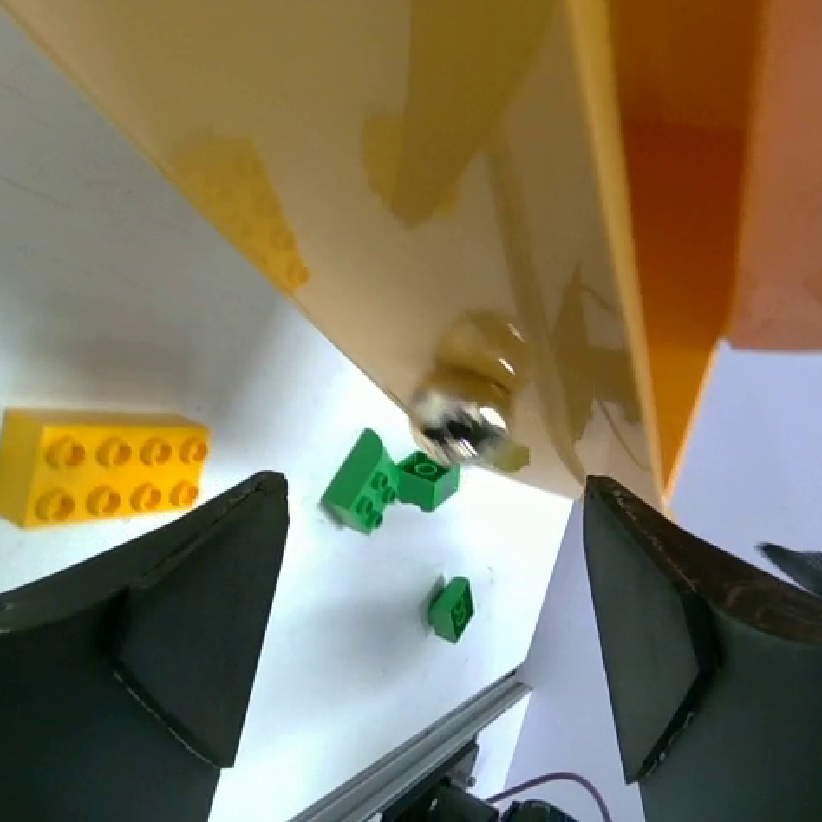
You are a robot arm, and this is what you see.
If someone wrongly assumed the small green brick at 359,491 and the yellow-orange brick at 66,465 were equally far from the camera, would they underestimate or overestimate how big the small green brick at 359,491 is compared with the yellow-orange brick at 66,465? underestimate
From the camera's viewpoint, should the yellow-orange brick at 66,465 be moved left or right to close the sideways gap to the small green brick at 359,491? right
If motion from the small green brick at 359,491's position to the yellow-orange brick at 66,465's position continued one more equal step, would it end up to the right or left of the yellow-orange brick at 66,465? left
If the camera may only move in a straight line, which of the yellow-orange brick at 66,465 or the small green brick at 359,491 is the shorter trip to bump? the yellow-orange brick
